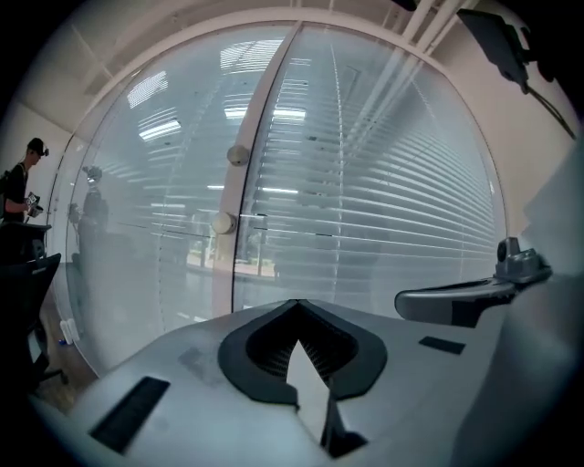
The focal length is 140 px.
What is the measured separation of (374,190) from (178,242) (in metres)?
0.350

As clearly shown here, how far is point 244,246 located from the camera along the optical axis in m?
0.199

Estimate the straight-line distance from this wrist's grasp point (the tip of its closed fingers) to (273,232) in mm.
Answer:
118

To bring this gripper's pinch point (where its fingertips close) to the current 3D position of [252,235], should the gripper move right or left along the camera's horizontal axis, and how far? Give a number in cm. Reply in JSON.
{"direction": "left", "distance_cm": 7.1}

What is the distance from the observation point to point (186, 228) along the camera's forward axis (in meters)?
0.195

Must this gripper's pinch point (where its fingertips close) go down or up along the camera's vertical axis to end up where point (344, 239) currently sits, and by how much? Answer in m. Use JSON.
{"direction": "up", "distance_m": 0.042}

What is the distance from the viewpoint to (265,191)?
0.209 meters

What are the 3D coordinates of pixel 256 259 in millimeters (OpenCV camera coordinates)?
(-56, 41, 202)

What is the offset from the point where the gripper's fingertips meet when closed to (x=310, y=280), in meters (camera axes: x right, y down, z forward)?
(0.017, 0.021, 0.097)

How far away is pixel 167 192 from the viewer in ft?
0.649

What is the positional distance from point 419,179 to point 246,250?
0.360m

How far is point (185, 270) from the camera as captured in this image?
0.190 m

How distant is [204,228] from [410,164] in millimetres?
407

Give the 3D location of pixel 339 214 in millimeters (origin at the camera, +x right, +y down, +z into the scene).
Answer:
(74, -29, 216)

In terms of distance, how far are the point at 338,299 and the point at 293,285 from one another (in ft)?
0.253

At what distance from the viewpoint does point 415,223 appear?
21.3 centimetres

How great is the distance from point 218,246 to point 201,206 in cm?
7.5

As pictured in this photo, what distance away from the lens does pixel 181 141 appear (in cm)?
20.3

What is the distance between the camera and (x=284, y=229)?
20.9 centimetres

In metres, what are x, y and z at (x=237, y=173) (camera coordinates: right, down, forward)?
(-0.087, -0.091, 0.195)

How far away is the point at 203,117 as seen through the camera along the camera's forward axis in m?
0.209

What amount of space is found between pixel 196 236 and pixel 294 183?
0.587 feet
